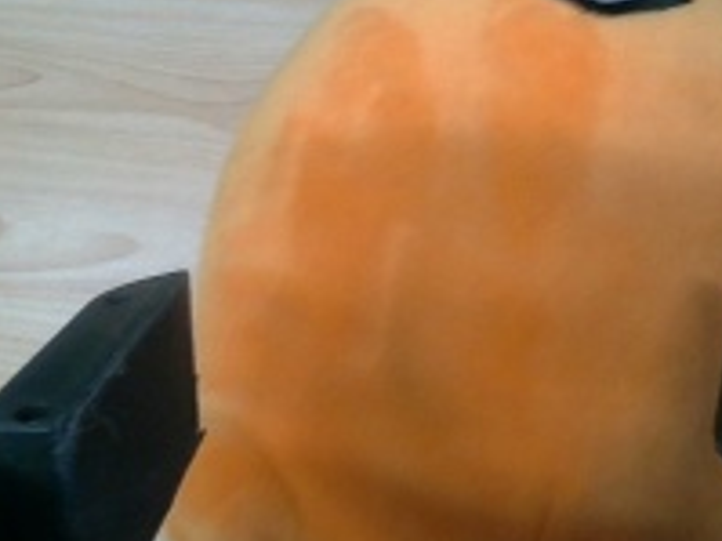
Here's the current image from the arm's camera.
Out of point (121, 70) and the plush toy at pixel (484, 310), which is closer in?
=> plush toy at pixel (484, 310)
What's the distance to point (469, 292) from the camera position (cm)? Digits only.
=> 11.2
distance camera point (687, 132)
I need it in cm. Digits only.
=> 11.5
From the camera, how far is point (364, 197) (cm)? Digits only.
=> 12.3
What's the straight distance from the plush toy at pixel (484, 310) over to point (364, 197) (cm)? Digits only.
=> 2.7
